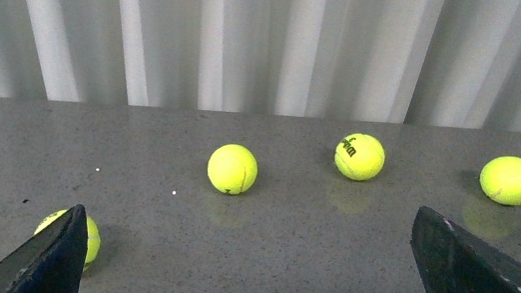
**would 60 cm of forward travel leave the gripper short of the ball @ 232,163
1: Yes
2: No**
2: No

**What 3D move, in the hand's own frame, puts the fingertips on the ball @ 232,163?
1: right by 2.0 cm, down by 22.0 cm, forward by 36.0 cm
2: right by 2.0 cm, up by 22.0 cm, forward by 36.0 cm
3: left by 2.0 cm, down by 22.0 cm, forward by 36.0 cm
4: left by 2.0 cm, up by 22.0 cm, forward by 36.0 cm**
1: right by 2.0 cm, down by 22.0 cm, forward by 36.0 cm

